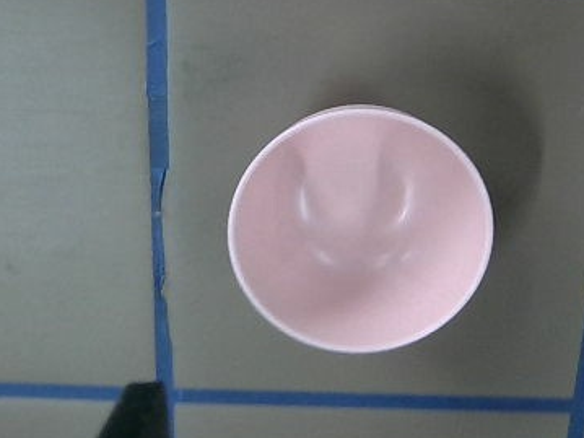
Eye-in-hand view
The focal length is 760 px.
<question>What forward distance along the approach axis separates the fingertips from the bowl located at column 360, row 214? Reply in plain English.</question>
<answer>Projected onto the approach axis, the distance from the fingertips to the bowl located at column 360, row 214 comes to 0.233 metres.</answer>
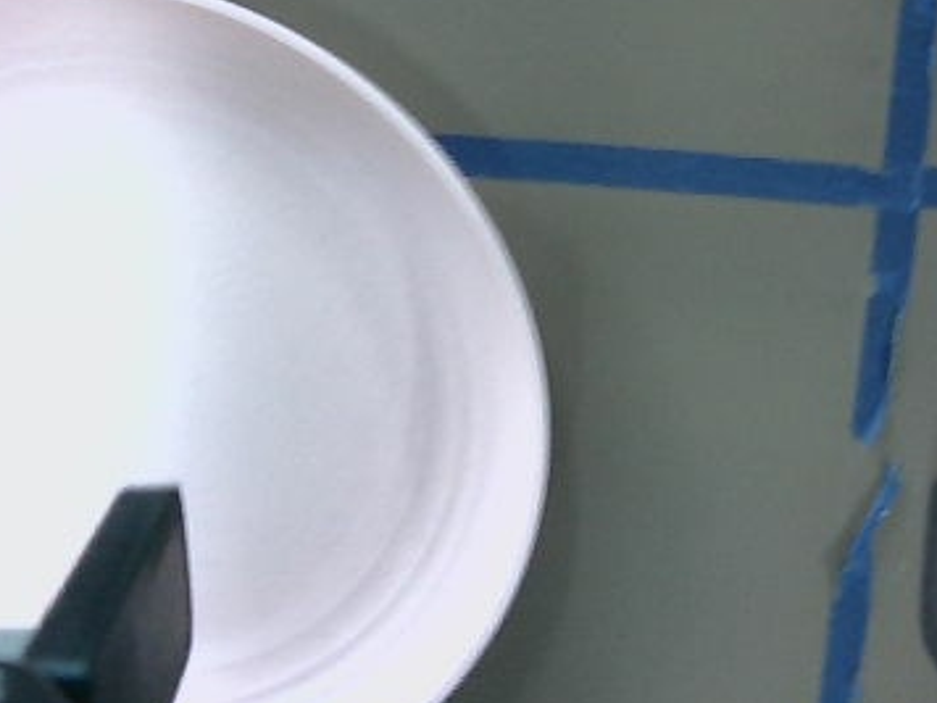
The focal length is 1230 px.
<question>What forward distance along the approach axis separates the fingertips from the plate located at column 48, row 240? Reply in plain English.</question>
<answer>Projected onto the approach axis, the distance from the fingertips to the plate located at column 48, row 240 comes to 0.127 metres.</answer>
